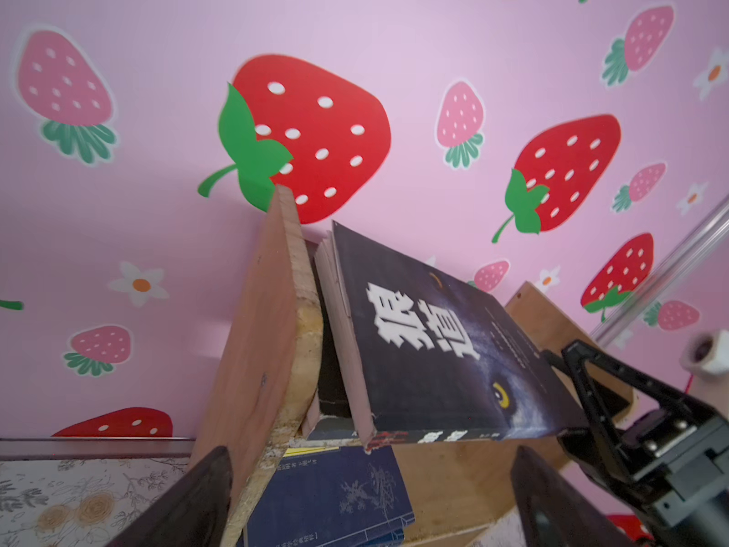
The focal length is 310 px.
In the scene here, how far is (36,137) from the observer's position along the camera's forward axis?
0.979 feet

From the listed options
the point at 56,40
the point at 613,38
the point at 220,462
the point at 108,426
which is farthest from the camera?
the point at 108,426

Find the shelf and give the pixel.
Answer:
(261, 332)

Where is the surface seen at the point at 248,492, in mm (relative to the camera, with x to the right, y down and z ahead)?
(-69, 123, 182)

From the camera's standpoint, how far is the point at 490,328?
0.869ft

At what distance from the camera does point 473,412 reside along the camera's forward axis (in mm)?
173

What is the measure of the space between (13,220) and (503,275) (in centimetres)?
64.6

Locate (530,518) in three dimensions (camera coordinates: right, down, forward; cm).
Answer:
(4.5, 6.3, 8.0)

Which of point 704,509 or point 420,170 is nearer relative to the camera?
point 704,509

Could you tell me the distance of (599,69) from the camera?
0.389 meters

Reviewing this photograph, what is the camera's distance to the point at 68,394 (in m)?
0.447

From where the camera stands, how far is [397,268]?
0.244 metres

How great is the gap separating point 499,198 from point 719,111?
37.4 centimetres

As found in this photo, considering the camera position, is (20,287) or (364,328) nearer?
(364,328)

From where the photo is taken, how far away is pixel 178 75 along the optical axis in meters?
0.300

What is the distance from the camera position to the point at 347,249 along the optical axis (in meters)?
0.221

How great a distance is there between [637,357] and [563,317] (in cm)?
44.0

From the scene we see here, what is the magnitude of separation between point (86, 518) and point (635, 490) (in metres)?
0.619
